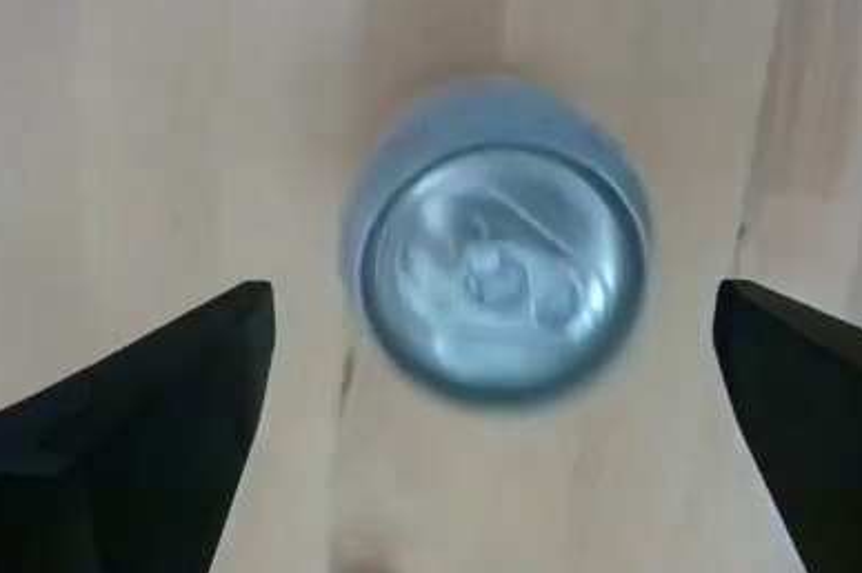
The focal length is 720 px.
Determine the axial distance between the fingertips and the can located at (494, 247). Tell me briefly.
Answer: The approach depth from the fingertips to the can located at (494, 247) is about 2.4 cm.
